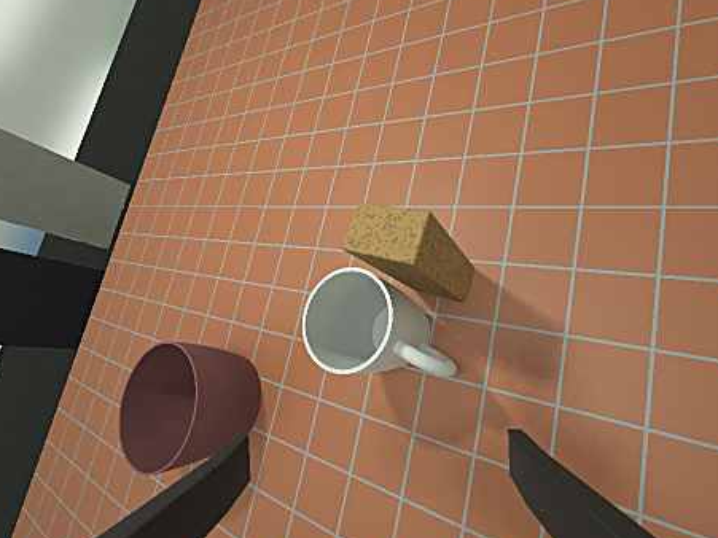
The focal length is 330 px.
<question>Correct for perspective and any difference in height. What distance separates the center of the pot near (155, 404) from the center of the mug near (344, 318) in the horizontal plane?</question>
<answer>23.1 centimetres</answer>
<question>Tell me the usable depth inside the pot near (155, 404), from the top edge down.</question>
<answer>8.1 centimetres</answer>
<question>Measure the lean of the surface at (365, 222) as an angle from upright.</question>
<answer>90°</answer>
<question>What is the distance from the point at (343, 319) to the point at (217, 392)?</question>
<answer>14.5 centimetres</answer>
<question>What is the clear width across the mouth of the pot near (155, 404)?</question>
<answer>11.7 centimetres</answer>
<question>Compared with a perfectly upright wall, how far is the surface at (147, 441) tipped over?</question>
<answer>3°</answer>
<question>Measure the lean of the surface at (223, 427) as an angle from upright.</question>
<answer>6°</answer>
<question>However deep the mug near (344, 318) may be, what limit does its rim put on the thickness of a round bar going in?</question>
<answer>7.0 centimetres</answer>
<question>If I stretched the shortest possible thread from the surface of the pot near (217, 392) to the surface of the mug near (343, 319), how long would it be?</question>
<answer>13.2 centimetres</answer>
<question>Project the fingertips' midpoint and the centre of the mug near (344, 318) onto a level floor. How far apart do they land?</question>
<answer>9.2 centimetres</answer>
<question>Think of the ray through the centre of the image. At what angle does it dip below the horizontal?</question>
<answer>55°</answer>
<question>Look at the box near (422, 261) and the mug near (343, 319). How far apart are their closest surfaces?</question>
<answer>0.5 centimetres</answer>
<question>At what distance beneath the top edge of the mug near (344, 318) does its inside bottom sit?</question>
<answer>9.3 centimetres</answer>
